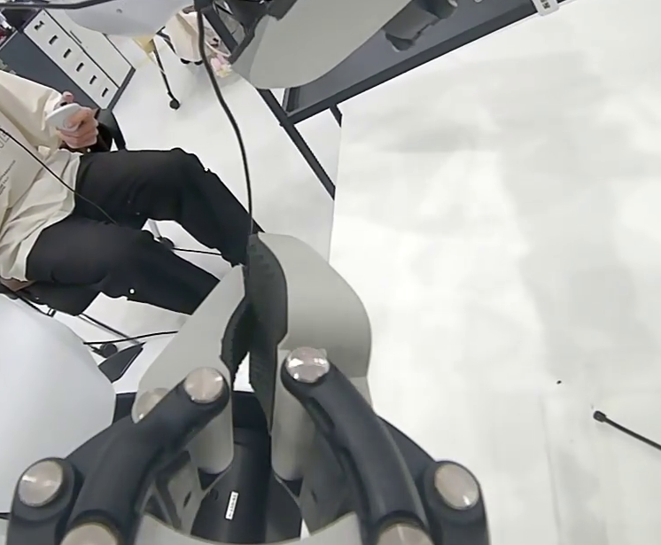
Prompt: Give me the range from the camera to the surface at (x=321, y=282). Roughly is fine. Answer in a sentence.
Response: The depth is 92 millimeters.

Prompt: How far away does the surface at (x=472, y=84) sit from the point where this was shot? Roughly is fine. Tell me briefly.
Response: Somewhere near 409 millimeters.

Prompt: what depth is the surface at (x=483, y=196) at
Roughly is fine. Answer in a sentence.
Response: It's roughly 344 millimeters from the lens.

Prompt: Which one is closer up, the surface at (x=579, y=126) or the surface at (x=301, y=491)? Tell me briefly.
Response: Going with the surface at (x=301, y=491).

